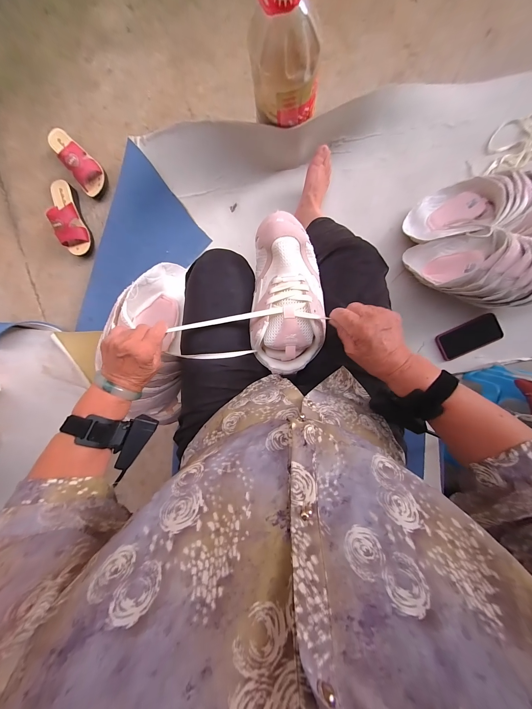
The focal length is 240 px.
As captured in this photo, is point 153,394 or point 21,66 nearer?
point 153,394

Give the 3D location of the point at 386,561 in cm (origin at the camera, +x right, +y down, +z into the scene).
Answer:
(8.0, 13.8, 16.1)

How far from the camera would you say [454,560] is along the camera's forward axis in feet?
0.546

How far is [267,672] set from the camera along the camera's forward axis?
126mm

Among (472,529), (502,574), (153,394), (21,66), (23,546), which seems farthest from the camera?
(21,66)

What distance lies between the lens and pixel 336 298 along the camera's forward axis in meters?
0.395

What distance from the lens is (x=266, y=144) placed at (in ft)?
2.112

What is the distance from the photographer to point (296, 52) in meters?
0.447

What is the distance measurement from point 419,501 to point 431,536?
0.077 ft

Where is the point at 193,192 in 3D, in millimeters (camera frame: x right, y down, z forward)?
(-218, -486, 727)

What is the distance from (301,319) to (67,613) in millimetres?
345

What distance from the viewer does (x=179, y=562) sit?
161 mm

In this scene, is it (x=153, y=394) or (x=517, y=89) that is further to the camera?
(x=517, y=89)

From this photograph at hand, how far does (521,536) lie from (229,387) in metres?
0.334

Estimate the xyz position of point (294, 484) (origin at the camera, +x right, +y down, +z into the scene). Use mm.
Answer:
(23, 104, 195)

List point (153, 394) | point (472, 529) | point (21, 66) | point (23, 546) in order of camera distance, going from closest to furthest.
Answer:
1. point (472, 529)
2. point (23, 546)
3. point (153, 394)
4. point (21, 66)

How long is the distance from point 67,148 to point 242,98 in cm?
52.3

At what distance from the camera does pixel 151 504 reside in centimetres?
19.9

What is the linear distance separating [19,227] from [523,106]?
1487 millimetres

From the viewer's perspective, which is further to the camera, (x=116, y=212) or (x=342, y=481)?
(x=116, y=212)

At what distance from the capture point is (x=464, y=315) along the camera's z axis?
0.718 metres

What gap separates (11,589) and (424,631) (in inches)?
11.60

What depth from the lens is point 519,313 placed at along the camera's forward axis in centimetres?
70.1
